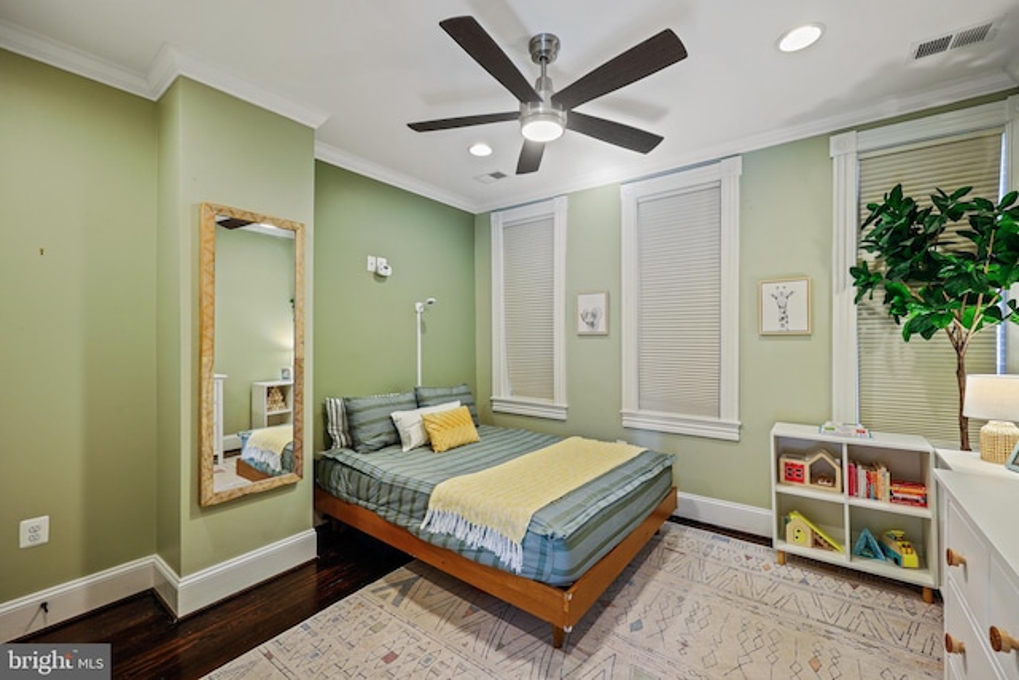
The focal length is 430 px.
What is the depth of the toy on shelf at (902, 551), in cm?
248.8
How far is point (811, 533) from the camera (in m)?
2.701
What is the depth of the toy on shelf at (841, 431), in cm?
262.9
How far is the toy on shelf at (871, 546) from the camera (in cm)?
257.0
